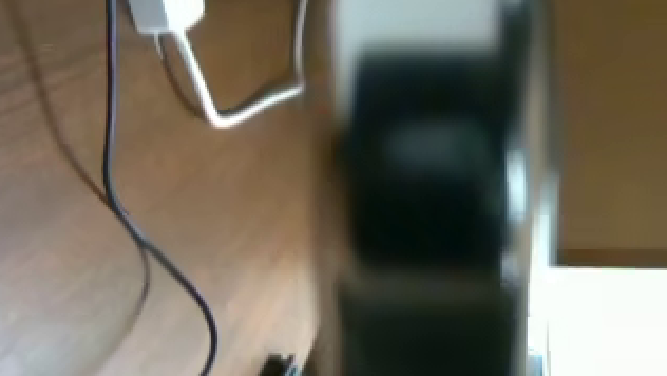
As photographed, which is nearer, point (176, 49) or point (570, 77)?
point (176, 49)

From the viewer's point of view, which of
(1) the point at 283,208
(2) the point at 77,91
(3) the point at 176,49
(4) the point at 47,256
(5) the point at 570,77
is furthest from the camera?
(5) the point at 570,77

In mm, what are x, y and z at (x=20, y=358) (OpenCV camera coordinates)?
(-151, 84, 379)

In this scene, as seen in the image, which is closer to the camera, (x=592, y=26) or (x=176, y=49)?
(x=176, y=49)

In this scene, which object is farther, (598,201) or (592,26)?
(598,201)

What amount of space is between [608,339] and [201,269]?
2.37 m

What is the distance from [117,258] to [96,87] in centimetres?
10.4

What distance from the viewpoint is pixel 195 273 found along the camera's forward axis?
541mm

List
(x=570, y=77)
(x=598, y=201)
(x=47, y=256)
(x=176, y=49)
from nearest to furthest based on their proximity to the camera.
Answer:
(x=47, y=256), (x=176, y=49), (x=570, y=77), (x=598, y=201)

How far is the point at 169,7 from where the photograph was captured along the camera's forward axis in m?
0.47

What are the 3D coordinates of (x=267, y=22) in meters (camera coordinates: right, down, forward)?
(-0.061, -0.160, 0.678)

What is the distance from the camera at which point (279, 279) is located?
0.69 meters

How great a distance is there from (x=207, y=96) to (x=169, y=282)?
139mm

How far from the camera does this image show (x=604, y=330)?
99.76 inches

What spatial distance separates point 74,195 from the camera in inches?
16.51

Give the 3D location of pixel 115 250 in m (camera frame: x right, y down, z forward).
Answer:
(-0.129, 0.037, 0.452)

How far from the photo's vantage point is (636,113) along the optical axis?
765 mm

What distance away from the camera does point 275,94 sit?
0.69 metres

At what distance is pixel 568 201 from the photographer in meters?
0.84

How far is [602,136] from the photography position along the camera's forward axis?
2.592ft

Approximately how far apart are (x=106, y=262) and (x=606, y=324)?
2.44 meters

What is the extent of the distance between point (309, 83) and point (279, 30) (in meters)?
0.09

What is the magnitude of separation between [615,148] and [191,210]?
1.692 ft
